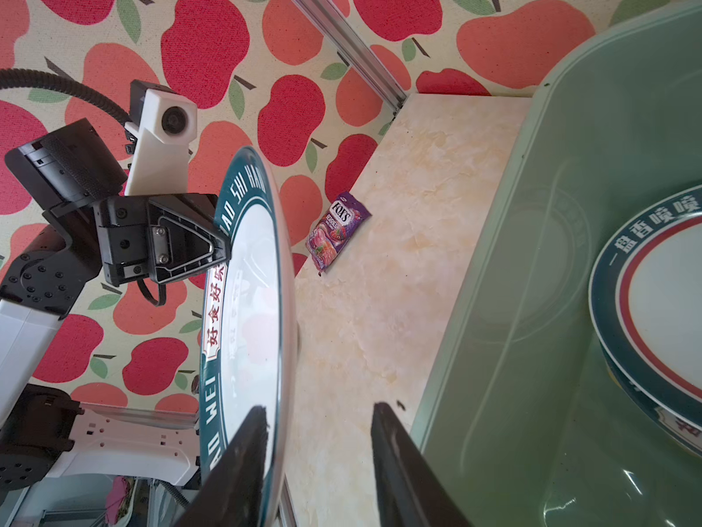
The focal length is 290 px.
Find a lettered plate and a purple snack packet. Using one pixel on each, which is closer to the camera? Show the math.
Lettered plate: at (248, 357), depth: about 17.6 cm
Purple snack packet: at (344, 216), depth: about 63.8 cm
Compare the depths: 17.6 < 63.8
Closer to the camera: lettered plate
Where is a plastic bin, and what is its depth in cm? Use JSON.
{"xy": [540, 445], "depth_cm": 25.5}
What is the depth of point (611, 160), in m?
0.24
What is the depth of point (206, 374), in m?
0.22
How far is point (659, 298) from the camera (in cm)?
23.4
